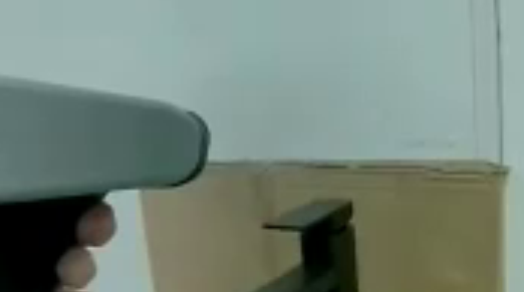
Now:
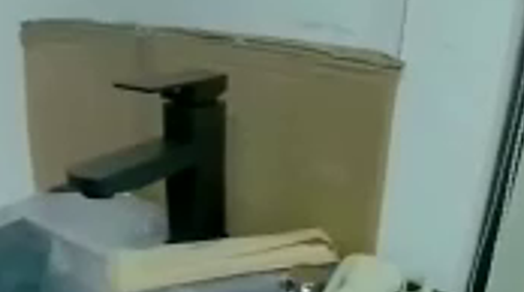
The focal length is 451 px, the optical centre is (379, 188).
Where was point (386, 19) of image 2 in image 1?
[484, 128]
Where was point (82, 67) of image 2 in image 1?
[204, 206]
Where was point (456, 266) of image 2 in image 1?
out of view
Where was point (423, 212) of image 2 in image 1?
out of view
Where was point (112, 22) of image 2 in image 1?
[226, 159]
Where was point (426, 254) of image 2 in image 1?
out of view
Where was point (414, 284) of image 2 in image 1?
out of view
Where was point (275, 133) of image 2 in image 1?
[397, 246]
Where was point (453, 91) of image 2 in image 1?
out of view
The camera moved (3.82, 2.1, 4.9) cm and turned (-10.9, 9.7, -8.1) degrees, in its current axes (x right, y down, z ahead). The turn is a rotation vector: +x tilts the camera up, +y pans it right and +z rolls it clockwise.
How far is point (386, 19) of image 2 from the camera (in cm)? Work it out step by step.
In image 1: (484, 128)
Lens distortion: too large to triangulate
Estimated depth ≈ 41.4 cm
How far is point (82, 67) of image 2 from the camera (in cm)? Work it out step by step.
In image 1: (204, 206)
Lens distortion: too large to triangulate
Estimated depth ≈ 53.8 cm
